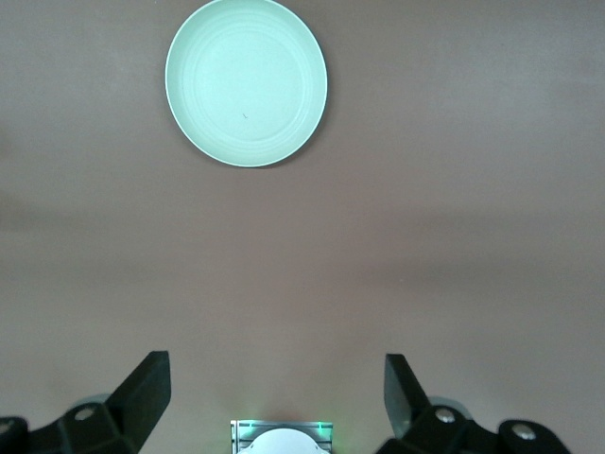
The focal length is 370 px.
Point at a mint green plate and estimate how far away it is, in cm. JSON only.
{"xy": [246, 82], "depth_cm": 52.9}
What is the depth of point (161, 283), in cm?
61.5
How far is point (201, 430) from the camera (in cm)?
69.9
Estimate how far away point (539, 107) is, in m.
0.541
